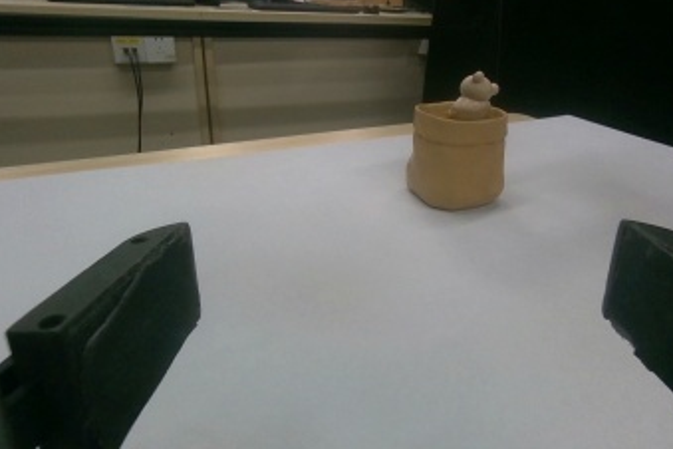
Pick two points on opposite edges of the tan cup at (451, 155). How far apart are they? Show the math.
True span ≈ 7.3 cm
Endpoints: (414, 153), (503, 159)
Apparent span = √((503 − 414)² + (159 − 153)²) = 89 px
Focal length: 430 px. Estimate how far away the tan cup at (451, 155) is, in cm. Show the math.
Distance from the camera = focal length × true span / apparent span = 430 × 7.3 / 89 = 35.3 cm
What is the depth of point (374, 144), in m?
0.503
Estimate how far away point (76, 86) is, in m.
1.264
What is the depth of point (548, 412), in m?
0.189
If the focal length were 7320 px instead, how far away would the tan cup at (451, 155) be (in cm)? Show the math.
Distance from the camera = focal length × true span / apparent span = 7320 × 7.3 / 89 = 600.4 cm
